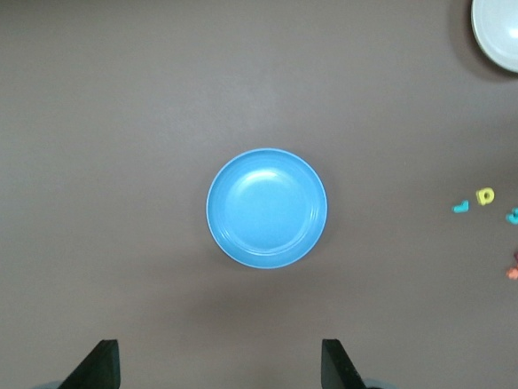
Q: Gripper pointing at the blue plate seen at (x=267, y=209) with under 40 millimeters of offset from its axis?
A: no
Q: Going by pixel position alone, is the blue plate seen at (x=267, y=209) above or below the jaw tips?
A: above
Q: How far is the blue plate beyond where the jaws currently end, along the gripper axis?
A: roughly 420 millimeters
